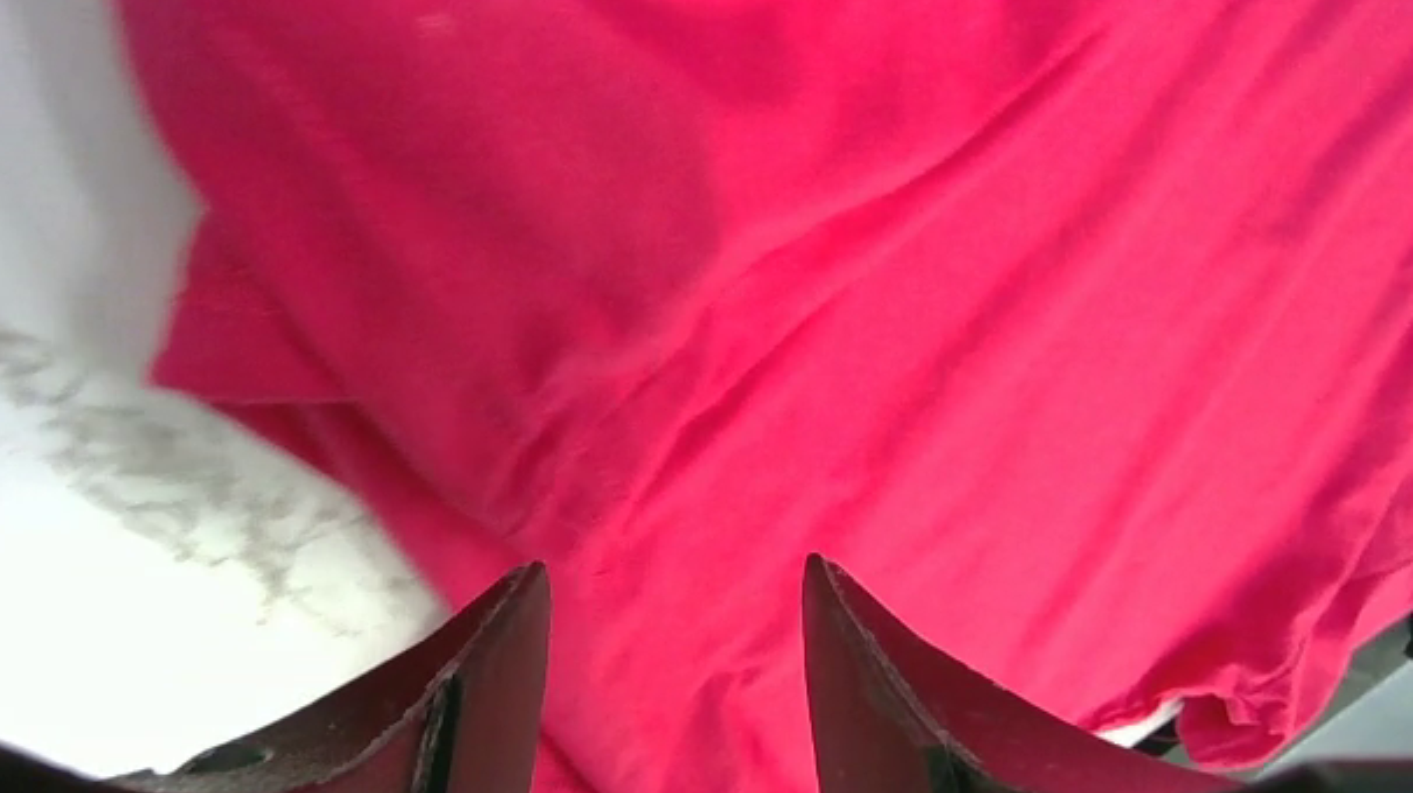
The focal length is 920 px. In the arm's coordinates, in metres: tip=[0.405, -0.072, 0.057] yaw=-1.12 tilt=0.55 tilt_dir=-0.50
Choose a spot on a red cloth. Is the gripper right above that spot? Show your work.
Red cloth: at (675, 248)
Going straight down, the gripper lands at: (599, 488)
Offset right in the picture: about 0.013 m
Offset up in the picture: about 0.046 m
Picture right, in the arm's axes = (cos(yaw), sin(yaw)) = (cos(-1.12), sin(-1.12)) = (0.436, -0.900)
Picture up, in the arm's axes = (-sin(yaw), cos(yaw)) = (0.900, 0.436)
Move = offset right * picture right + offset up * picture up = 0.013 * (0.436, -0.900) + 0.046 * (0.900, 0.436) = (0.047, 0.008) m
Goal = tip + move = (0.405, -0.072) + (0.047, 0.008) = (0.452, -0.064) m
Length of the move = sqrt(0.047^2 + 0.008^2) = 0.048 m
Lined up (within 0.02 m)? 0.048 >= 0.02, so no
